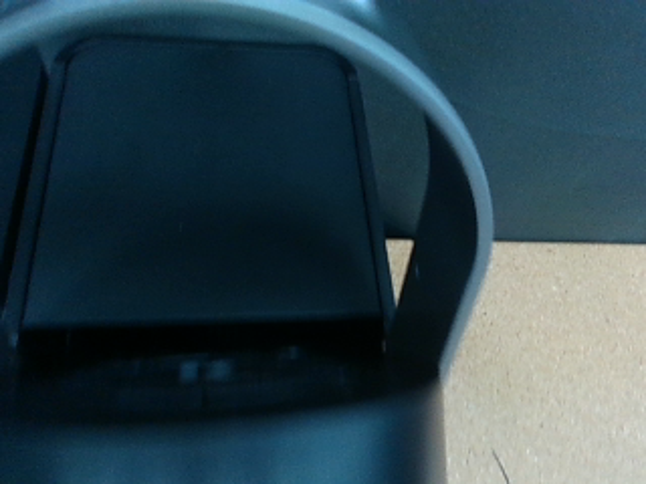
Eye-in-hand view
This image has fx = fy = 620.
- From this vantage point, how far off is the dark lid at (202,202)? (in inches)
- 8.4 in.
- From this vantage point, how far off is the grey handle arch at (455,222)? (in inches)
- 5.5 in.
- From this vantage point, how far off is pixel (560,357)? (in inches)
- 21.5 in.
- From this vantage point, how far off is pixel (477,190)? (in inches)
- 4.7 in.
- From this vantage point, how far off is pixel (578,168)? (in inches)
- 18.8 in.
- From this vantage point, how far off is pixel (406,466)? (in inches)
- 4.2 in.
